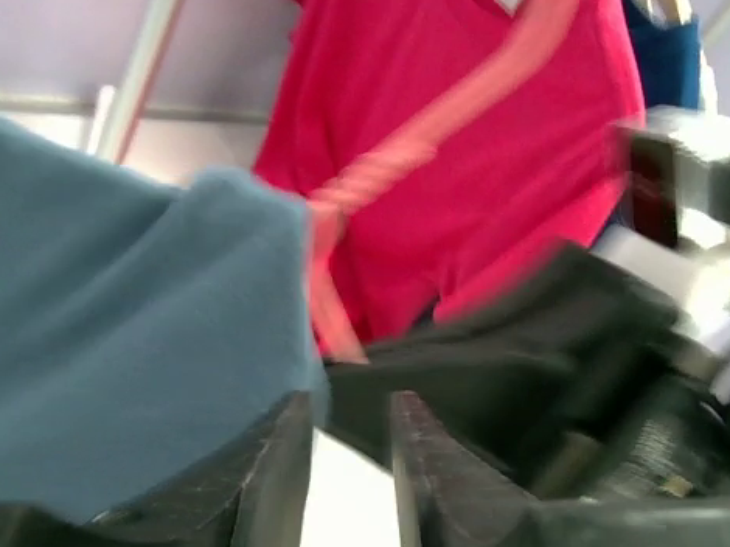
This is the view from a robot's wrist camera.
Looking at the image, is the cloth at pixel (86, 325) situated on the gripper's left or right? left
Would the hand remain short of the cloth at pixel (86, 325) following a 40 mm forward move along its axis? No.
